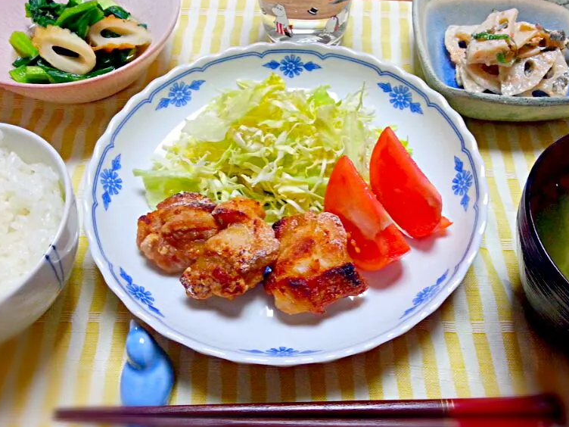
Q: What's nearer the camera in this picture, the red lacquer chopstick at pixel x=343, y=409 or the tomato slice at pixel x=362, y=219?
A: the red lacquer chopstick
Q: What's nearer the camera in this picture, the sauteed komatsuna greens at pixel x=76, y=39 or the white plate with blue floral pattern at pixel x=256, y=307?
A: the white plate with blue floral pattern
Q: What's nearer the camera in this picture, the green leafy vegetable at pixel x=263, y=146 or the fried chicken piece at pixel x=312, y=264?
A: the fried chicken piece
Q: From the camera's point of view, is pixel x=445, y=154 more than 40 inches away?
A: no
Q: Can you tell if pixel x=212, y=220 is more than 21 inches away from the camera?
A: no
